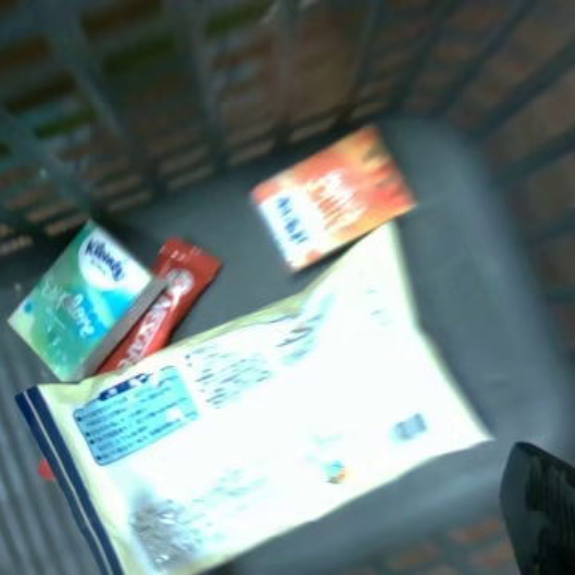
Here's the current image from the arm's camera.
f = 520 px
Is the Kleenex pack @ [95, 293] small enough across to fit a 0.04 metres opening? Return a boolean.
False

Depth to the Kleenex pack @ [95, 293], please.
27.6 centimetres.

